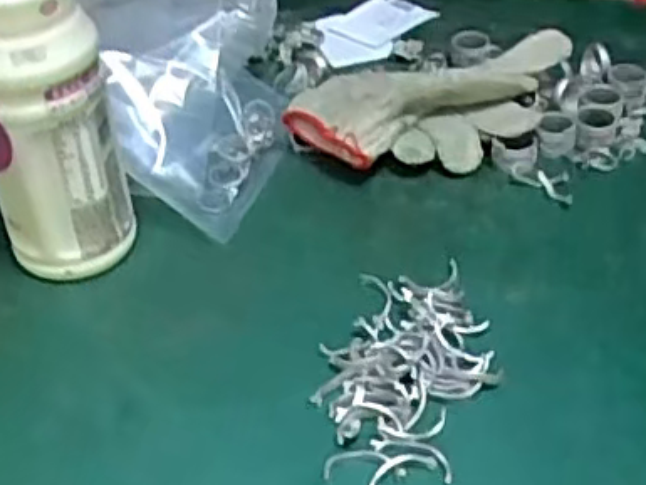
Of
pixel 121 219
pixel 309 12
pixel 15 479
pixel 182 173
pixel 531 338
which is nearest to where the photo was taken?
pixel 15 479

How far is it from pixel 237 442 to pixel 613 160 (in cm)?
30.7

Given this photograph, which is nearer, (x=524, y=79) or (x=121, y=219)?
(x=121, y=219)

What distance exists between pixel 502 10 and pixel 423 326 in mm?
366

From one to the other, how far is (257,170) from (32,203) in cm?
15.2

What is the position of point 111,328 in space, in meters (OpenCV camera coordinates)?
(-0.109, 0.044, 0.515)

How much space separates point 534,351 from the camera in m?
0.482

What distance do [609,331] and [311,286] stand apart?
15.8cm

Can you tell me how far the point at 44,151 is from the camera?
0.486 meters

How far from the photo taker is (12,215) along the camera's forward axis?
1.720 feet

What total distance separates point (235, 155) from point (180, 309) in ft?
0.440

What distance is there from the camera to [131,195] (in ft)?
1.901

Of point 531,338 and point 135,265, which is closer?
point 531,338

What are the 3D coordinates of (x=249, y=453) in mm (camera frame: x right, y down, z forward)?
(-33, 95, 446)

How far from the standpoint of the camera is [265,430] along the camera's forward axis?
457 millimetres

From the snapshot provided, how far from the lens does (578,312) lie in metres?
0.503

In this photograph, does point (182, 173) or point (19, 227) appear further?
point (182, 173)

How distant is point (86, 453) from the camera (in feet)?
1.476

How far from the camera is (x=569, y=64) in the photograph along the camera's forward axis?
2.125ft

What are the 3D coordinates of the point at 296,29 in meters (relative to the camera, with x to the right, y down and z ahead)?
(-0.020, -0.160, 0.739)

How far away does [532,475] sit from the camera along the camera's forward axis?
1.418 ft

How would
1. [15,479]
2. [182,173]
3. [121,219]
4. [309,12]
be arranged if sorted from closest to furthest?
[15,479] → [121,219] → [182,173] → [309,12]

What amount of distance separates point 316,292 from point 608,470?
17.7 centimetres
